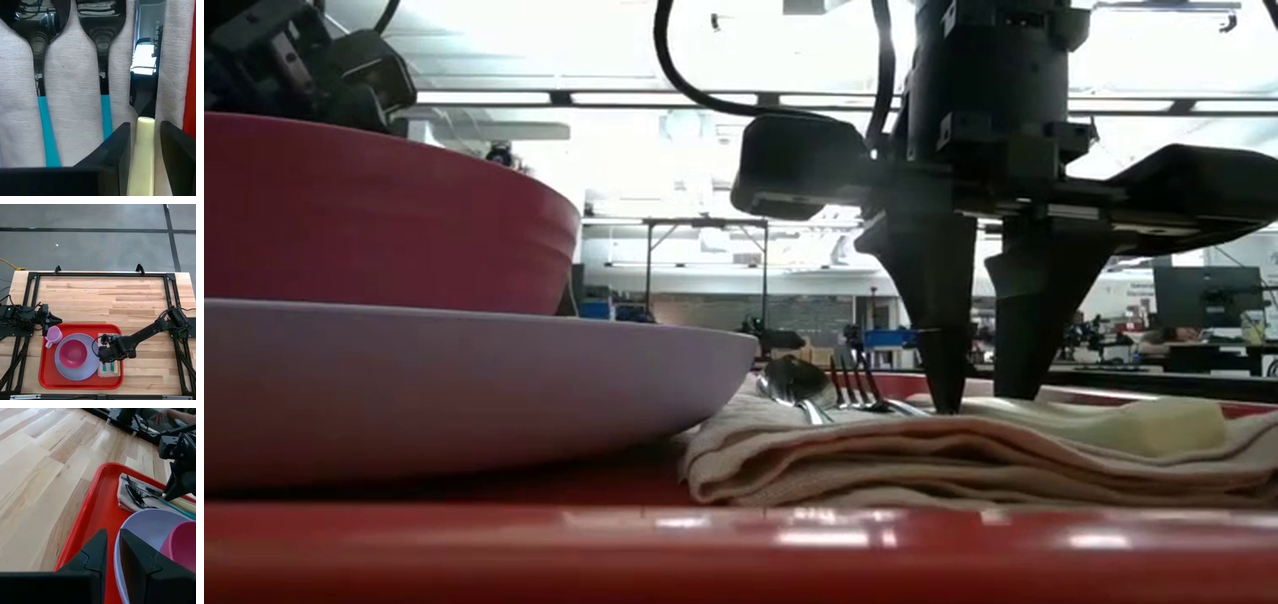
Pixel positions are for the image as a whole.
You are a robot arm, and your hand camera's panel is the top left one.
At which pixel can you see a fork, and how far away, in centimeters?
(103, 33), 9.5 centimeters

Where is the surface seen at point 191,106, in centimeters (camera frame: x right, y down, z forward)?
(5.2, 0.5, 9.1)

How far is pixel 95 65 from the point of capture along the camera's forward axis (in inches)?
4.05

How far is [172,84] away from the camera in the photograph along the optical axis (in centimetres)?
9.2

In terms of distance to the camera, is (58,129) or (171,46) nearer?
(171,46)

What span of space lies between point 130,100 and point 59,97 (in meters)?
0.044

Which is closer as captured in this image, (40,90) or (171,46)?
(171,46)

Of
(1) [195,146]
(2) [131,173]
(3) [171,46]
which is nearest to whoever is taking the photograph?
(1) [195,146]

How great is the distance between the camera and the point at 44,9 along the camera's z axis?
9.7cm

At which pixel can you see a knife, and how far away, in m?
(145, 54), 0.092 m

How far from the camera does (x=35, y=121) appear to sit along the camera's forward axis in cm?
12.1

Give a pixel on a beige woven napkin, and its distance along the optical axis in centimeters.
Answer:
[73,98], 11.2 centimeters

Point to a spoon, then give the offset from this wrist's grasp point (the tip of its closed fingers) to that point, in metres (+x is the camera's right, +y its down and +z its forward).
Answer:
(40, 33), offset (-0.060, -0.054, -0.004)

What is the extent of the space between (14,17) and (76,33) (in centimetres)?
3.3

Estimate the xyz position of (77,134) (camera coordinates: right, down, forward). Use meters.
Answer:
(-0.013, 0.024, 0.120)

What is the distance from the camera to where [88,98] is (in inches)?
4.32

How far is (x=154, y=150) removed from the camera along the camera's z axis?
109 millimetres

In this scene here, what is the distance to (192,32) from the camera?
8.2 cm

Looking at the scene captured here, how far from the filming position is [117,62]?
98mm

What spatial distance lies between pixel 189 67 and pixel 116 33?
43mm

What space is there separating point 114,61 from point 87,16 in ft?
0.089
